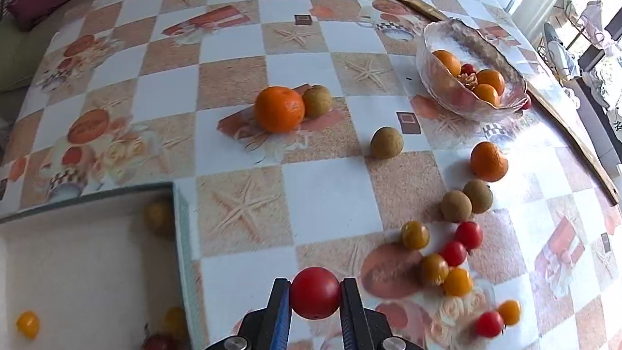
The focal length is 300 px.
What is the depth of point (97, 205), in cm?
17.0
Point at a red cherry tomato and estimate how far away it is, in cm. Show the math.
Location: (314, 294)
Opposite edges: (314, 266), (314, 319)
Apparent size = 319 - 266 = 53 px
True size ≈ 2.1 cm
Depth = focal length * true size / apparent size = 300 * 2.1 / 53 = 11.9 cm
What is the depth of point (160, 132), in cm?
22.1
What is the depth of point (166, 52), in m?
0.26
